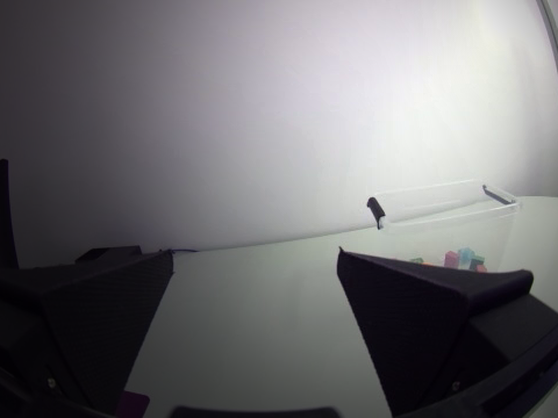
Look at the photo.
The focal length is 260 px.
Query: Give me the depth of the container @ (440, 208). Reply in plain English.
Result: It's 505 millimeters away.
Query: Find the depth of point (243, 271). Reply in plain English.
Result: 677 millimeters from the camera.
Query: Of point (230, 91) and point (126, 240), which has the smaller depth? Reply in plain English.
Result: Point (230, 91) is nearer the lens.
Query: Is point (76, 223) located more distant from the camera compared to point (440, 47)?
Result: yep
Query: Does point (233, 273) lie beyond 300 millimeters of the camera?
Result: yep
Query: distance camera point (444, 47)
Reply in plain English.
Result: It's 629 millimeters away.
